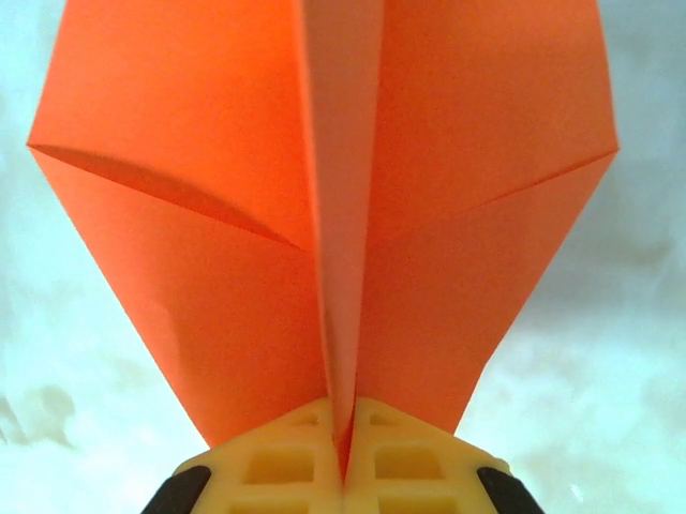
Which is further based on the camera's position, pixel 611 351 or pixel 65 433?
pixel 65 433

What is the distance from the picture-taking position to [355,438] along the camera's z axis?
0.072m

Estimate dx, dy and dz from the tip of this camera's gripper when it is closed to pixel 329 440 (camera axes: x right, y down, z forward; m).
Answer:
(-0.003, -0.005, -0.022)

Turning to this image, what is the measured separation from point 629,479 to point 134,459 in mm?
167

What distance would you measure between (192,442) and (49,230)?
93mm

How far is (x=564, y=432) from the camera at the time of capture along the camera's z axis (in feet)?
0.417

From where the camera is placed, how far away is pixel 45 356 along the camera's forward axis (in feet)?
0.521

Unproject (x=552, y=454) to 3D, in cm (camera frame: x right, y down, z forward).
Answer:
(6.4, 5.9, 12.8)

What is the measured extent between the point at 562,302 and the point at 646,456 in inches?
2.06

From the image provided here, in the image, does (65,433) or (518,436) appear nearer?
(518,436)

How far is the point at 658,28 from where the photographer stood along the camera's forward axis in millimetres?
111

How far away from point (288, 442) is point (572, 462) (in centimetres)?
10.2

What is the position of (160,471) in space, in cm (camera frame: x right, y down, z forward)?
(-6.8, 7.8, 15.5)

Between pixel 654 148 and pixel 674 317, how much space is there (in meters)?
0.048

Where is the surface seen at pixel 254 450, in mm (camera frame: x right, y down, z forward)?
(-15, 32, 70)

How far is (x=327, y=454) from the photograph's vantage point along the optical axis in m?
0.067

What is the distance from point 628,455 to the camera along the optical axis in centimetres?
12.4

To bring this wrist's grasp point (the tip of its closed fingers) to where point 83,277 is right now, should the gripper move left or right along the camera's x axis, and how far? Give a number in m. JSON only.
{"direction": "left", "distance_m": 0.095}

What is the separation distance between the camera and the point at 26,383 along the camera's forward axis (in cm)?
16.2

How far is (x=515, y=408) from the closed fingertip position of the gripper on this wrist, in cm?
6.4

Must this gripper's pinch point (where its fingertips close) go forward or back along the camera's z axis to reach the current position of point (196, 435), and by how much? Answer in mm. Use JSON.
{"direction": "forward", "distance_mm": 57}

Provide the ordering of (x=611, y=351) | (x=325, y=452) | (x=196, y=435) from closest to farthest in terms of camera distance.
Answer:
1. (x=325, y=452)
2. (x=611, y=351)
3. (x=196, y=435)

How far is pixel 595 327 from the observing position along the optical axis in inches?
4.81

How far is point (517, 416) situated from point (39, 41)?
202 mm

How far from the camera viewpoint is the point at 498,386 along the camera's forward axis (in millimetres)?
129

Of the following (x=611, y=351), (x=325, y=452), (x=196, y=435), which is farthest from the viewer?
(x=196, y=435)

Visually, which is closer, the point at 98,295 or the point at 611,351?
the point at 611,351
